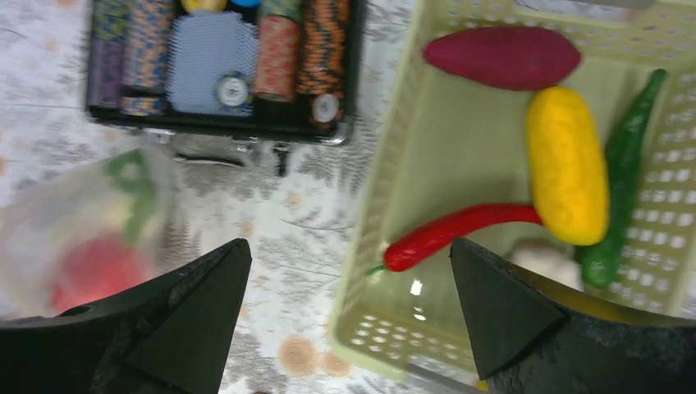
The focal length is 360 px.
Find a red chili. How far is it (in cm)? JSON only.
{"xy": [433, 235], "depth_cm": 30.1}
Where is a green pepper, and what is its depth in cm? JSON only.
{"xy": [600, 258], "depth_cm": 26.8}
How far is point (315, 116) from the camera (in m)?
0.34
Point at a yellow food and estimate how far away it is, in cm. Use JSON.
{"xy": [564, 145], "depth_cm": 25.6}
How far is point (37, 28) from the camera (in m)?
0.44
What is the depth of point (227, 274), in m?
0.12
